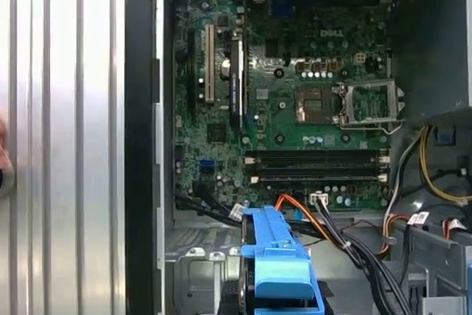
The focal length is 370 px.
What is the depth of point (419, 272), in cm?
34.6
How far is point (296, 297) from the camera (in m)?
0.11
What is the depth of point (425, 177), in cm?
38.9
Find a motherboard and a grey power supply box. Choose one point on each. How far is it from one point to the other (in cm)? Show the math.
Motherboard: pixel (286, 97), depth ≈ 42.0 cm
Grey power supply box: pixel (470, 40), depth ≈ 28.0 cm
Offset across the image ≈ 12.9 cm
Depth offset = 42.0 − 28.0 = 14.0 cm
Total distance = √(offset across the image² + depth offset²) = √(12.9² + 14.0²) = 19.0 cm
